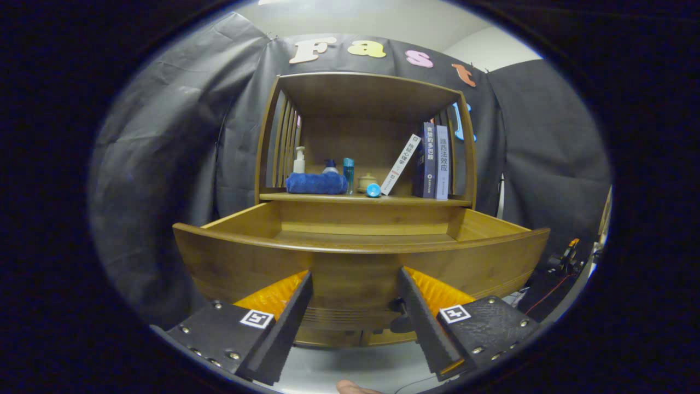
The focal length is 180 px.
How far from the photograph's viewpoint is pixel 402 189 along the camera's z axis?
0.726 m

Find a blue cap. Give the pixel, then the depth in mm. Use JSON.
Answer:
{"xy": [373, 190], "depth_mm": 411}

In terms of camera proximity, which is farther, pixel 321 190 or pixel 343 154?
pixel 343 154

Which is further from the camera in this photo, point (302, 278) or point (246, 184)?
point (246, 184)

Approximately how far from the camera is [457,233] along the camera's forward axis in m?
0.435

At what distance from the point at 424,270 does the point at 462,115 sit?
51.6 cm

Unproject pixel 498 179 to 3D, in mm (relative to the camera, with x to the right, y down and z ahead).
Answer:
(900, -178, 832)

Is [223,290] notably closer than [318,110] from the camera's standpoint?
Yes

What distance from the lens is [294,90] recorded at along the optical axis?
0.426m

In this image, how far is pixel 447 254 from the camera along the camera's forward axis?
0.146 metres

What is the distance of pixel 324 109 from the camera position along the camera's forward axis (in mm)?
587

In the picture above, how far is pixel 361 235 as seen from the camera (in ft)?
1.578

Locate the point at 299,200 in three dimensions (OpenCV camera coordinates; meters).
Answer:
(-0.121, -0.011, 0.389)

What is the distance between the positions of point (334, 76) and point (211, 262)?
53.3 cm

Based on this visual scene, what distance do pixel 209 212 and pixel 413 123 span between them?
96.8 centimetres

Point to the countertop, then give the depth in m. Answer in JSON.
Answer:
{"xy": [404, 201], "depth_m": 0.400}

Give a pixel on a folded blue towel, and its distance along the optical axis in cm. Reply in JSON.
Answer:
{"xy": [316, 183], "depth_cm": 47.5}

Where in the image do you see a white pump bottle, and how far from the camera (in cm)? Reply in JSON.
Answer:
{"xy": [299, 160], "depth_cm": 61.7}

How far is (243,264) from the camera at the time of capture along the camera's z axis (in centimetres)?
14.2

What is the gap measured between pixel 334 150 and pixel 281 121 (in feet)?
0.956

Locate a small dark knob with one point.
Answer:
[397,304]

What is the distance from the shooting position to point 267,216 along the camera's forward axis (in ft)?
1.250

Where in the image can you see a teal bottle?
[348,172]
